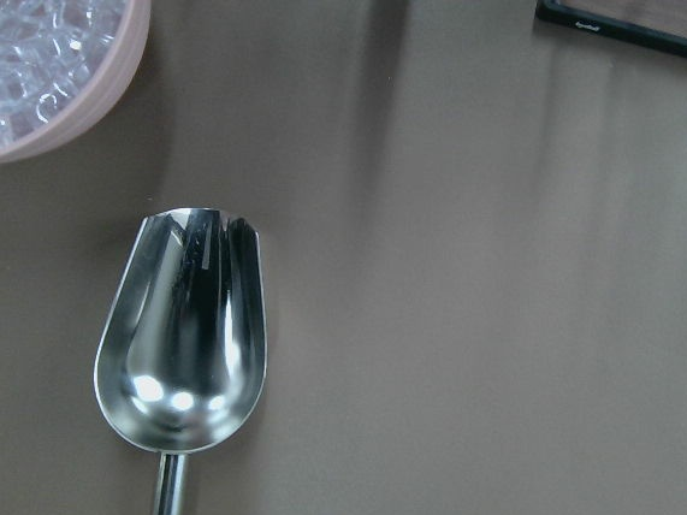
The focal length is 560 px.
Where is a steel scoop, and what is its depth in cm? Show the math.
Location: (181, 357)
Edges: (96, 365), (247, 415)
Apparent span = √((247 - 96)² + (415 - 365)²) = 159 px
True span ≈ 9.2 cm
Distance = focal length · true span / apparent span = 560 · 9.2 / 159 = 32.4 cm
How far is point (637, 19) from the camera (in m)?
0.365
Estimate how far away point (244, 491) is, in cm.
36.8
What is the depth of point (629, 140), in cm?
37.4
